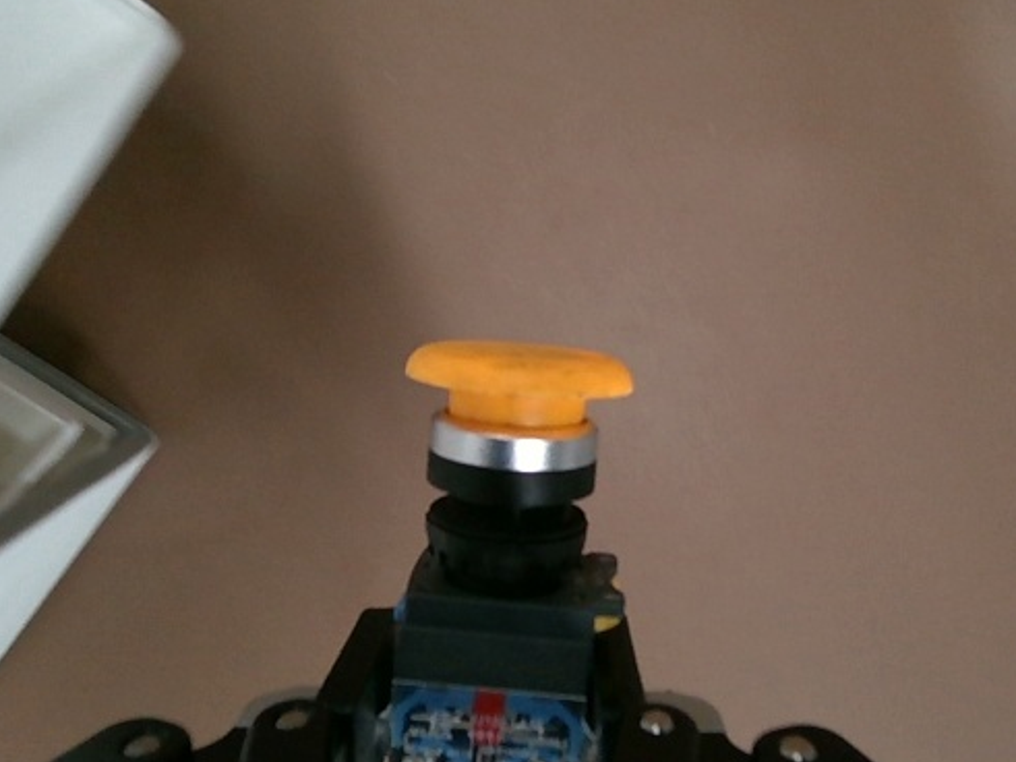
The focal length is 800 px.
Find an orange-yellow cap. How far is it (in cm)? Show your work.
Location: (520, 386)
Opposite edges: (409, 377), (628, 394)
Span in pixels = √((628 - 409)² + (394 - 377)²) = 220 px
True span ≈ 3.9 cm
Distance from the camera = focal length · true span / span in pixels = 800 · 3.9 / 220 = 14.2 cm
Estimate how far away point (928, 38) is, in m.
0.418
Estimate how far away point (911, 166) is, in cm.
42.9
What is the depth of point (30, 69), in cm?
19.3
